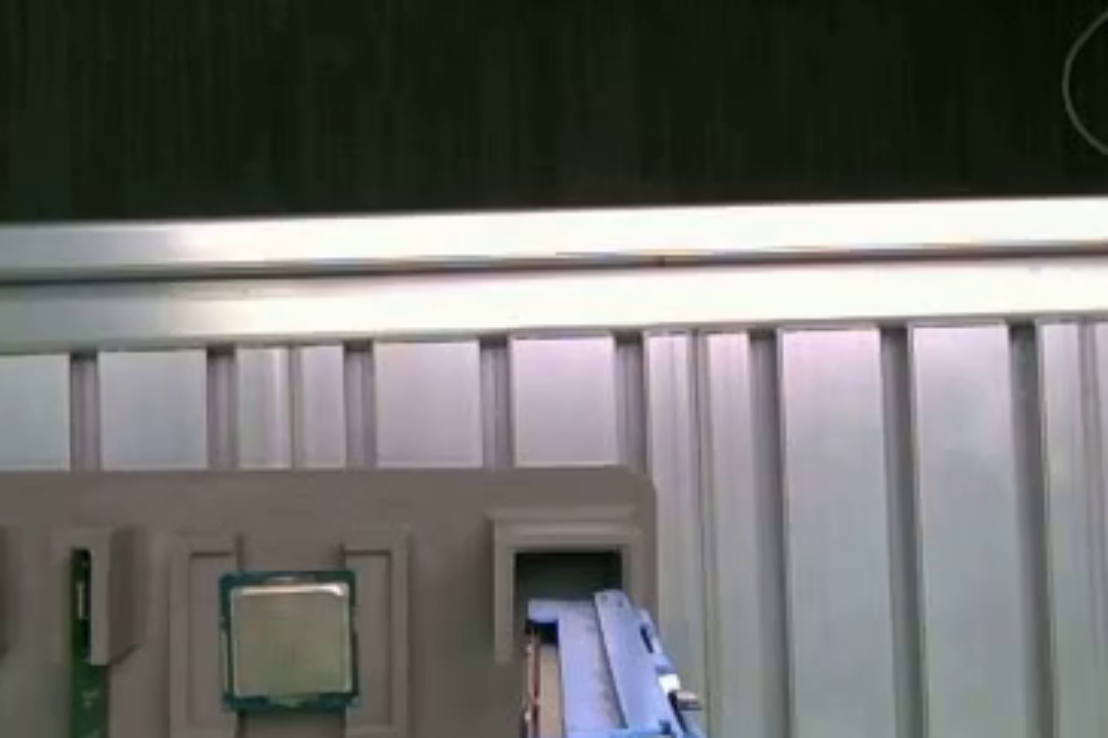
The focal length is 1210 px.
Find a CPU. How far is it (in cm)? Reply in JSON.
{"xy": [286, 642], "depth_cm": 32.4}
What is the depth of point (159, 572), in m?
0.331
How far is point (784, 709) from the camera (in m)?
0.351
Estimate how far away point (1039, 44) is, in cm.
120.7
